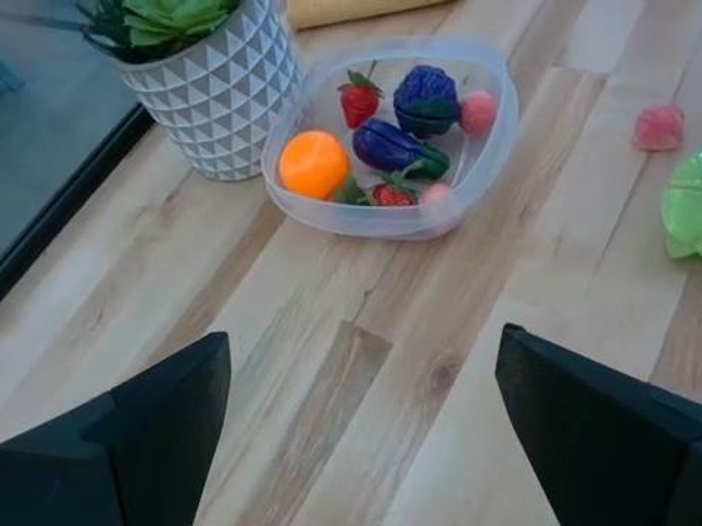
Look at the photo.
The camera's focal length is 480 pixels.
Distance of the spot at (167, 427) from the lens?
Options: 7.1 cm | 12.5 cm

7.1 cm

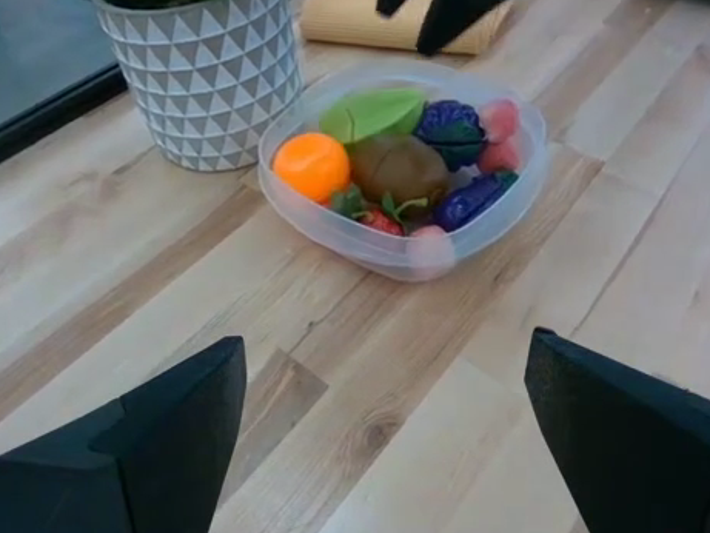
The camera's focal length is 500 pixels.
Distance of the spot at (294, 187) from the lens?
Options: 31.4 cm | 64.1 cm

31.4 cm

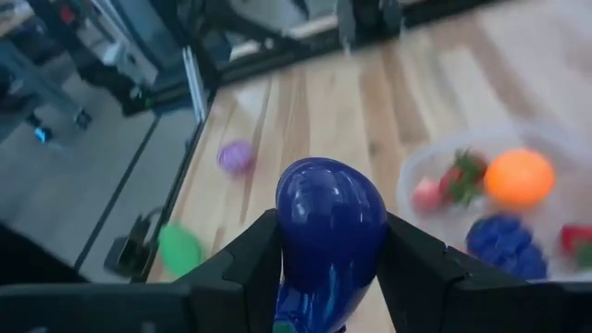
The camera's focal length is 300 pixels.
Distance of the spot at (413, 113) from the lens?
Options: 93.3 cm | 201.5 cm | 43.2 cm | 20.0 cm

43.2 cm

